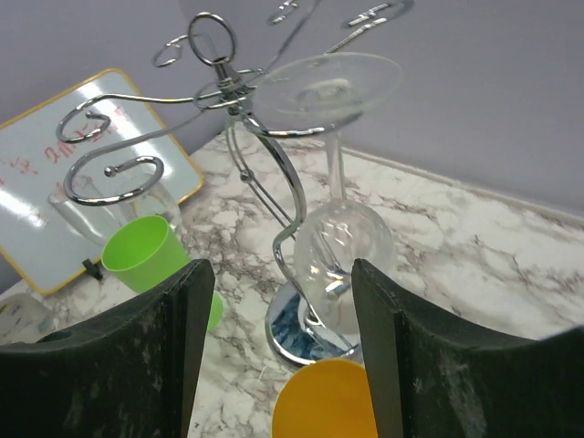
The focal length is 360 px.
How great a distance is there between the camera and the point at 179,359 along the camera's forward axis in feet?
0.34

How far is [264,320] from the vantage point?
0.49 metres

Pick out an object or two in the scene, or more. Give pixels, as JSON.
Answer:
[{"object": "clear wine glass", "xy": [342, 242]}]

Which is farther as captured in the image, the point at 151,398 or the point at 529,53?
the point at 529,53

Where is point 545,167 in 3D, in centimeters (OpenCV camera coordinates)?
(33.5, -7.2, 47.2)

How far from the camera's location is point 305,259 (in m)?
0.23

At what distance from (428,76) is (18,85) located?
2.288 feet

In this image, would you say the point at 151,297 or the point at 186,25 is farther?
the point at 186,25

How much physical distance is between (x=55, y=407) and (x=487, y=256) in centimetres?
50.4

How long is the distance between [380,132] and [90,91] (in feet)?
1.75

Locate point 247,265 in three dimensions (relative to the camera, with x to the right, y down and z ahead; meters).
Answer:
(-0.074, 0.070, 0.564)

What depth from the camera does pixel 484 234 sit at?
19.42 inches

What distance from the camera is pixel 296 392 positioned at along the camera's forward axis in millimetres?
251

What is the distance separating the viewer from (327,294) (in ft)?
0.75

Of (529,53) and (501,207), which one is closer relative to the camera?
(529,53)

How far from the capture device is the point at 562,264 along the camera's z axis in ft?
1.42

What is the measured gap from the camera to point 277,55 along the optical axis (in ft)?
2.13

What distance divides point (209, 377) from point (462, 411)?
1.467 feet
